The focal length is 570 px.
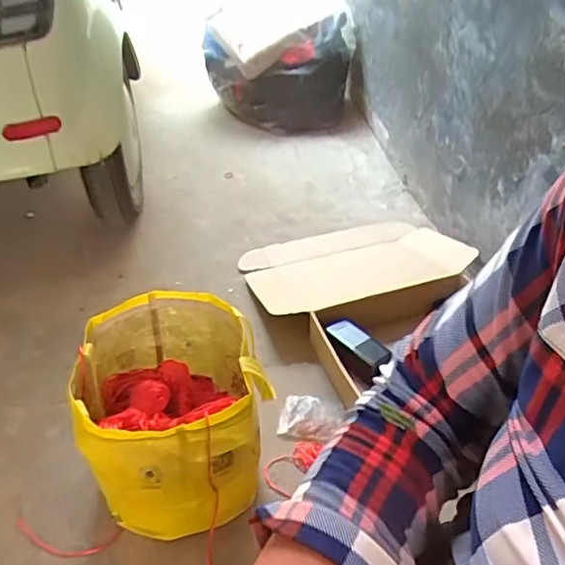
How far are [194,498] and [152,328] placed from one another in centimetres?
25.1

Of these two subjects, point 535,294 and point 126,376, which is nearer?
point 535,294

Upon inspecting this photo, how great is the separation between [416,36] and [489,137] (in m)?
0.398

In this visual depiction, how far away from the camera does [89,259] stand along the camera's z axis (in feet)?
3.892

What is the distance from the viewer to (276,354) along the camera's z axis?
1.037 meters

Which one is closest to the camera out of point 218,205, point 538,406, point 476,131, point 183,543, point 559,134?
point 538,406

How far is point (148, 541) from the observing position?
0.776m

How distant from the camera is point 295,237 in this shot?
132.9 centimetres

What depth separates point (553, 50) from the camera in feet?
2.807

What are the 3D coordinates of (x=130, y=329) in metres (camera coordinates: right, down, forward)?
(-0.218, 0.068, 0.816)

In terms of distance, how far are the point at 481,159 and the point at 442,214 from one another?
19.3 cm

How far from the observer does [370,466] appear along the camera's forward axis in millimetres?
344

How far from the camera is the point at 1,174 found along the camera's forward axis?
105.7cm

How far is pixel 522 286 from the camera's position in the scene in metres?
0.306

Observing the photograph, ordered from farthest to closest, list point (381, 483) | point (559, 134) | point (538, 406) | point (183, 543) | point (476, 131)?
point (476, 131)
point (559, 134)
point (183, 543)
point (381, 483)
point (538, 406)

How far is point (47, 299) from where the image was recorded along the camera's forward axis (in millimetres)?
1133

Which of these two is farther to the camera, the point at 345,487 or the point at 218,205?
the point at 218,205

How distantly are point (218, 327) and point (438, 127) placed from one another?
75.7 cm

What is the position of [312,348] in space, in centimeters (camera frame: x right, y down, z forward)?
(5.6, 12.1, 104.5)

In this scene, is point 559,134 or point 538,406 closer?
point 538,406

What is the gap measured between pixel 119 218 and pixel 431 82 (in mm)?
822

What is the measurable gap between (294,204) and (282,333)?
1.593 ft

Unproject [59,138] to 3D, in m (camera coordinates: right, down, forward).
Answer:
(-0.406, -0.262, 1.032)
